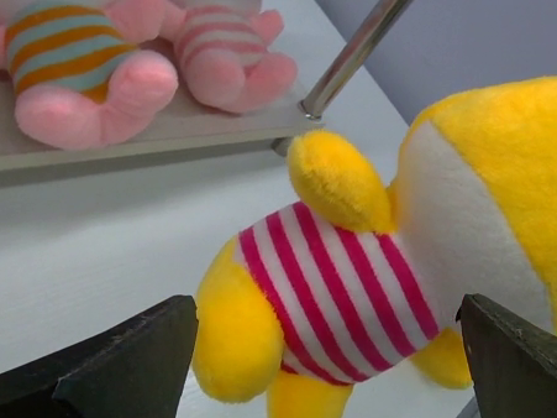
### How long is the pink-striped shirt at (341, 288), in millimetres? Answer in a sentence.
The longest side of the pink-striped shirt at (341, 288) is approximately 71 millimetres.

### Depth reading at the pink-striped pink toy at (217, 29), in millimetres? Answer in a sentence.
The camera is separated from the pink-striped pink toy at (217, 29) by 394 millimetres.

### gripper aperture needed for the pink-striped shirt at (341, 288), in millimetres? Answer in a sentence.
Measured across, the pink-striped shirt at (341, 288) comes to 48 millimetres.

